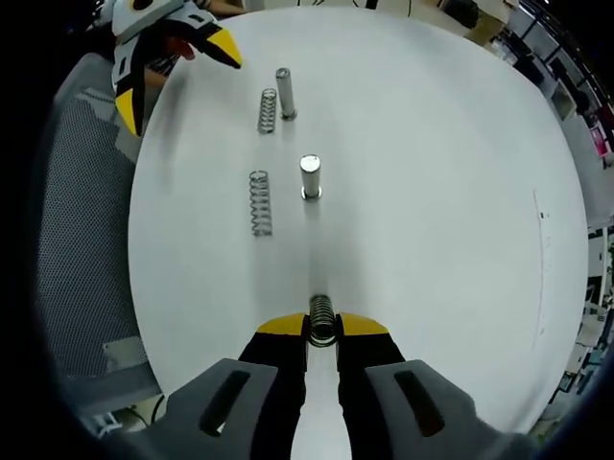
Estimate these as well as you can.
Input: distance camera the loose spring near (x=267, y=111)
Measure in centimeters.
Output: 18.0 centimeters from the camera.
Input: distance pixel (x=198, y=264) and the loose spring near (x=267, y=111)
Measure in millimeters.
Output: It comes to 163 millimeters.
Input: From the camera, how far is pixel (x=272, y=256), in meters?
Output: It's about 0.160 meters away.
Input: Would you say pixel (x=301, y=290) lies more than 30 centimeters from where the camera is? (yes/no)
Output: No.
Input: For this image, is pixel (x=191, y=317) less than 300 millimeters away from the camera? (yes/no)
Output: Yes.
